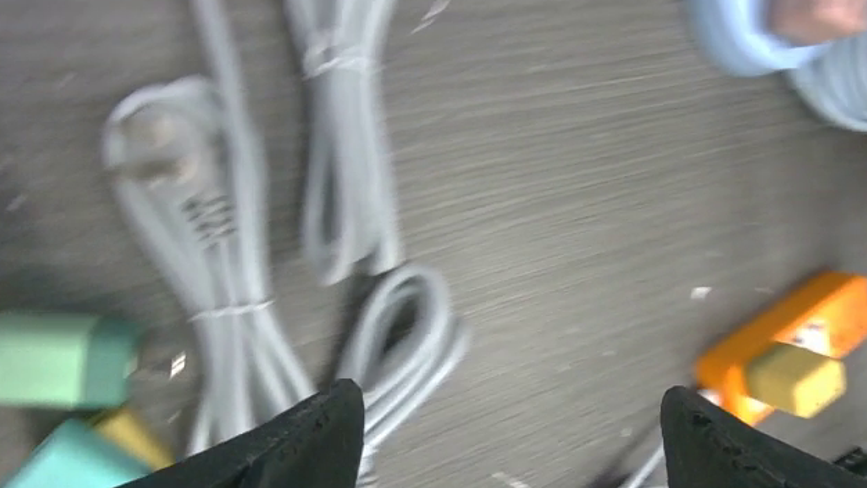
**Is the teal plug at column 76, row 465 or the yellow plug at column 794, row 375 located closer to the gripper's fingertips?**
the teal plug

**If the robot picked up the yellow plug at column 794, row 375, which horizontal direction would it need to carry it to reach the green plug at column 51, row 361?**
left

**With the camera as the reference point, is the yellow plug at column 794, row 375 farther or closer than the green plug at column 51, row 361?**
farther

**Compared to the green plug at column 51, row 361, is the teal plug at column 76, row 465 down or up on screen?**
down

